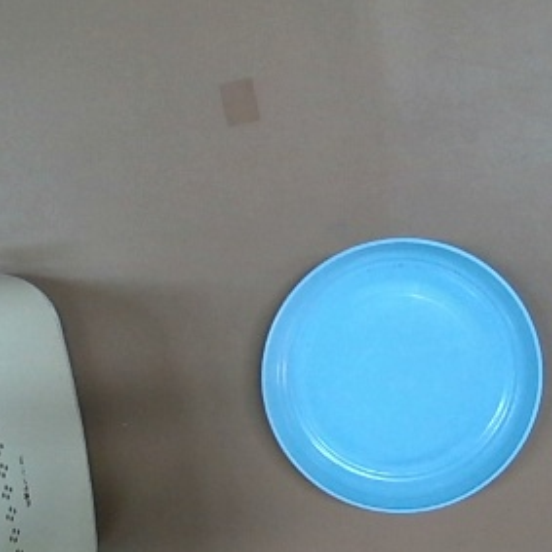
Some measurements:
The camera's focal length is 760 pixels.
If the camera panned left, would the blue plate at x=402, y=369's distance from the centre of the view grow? Yes.
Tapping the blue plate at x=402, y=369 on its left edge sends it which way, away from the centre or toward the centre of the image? Away from the centre.
